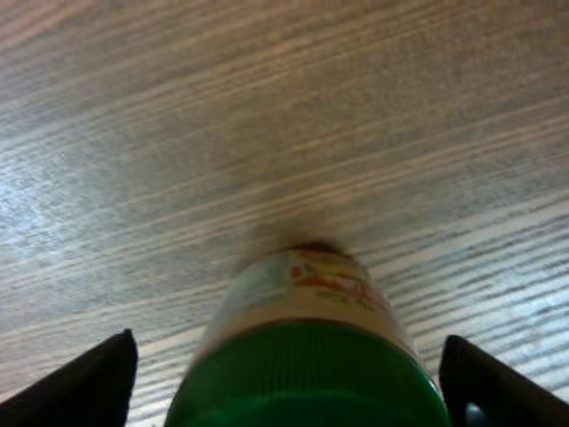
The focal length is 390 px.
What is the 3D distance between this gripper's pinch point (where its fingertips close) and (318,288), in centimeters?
1.8

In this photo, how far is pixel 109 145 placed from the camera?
0.140 metres

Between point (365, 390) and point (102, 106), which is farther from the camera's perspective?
point (102, 106)

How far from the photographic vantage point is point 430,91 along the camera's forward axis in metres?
0.133

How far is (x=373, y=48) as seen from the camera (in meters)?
0.131

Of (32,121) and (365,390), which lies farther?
(32,121)

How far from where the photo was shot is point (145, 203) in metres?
0.144

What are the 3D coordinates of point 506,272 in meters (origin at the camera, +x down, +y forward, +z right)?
(0.022, 0.144, 0.084)

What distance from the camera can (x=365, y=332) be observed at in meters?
0.079

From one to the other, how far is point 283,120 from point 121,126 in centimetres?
5.9

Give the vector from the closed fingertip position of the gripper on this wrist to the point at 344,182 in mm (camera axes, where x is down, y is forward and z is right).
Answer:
(-46, 45, 21)

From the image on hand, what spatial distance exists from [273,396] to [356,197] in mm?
90

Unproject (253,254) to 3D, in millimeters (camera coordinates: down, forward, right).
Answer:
(16, 146, -12)

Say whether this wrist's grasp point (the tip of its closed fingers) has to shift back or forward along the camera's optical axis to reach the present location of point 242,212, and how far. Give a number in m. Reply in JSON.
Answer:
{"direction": "forward", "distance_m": 0.048}

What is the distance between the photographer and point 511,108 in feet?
0.436

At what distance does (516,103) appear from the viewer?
13.3cm

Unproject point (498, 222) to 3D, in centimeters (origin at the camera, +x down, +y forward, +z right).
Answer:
(0.3, 14.1, 7.9)

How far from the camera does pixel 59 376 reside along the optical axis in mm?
70

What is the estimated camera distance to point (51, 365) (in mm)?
158

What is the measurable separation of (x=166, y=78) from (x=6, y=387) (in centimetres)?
14.4

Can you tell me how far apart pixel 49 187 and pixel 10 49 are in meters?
0.050

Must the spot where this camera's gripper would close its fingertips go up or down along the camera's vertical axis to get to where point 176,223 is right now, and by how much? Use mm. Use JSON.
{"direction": "up", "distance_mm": 31}

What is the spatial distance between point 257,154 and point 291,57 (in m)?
0.035
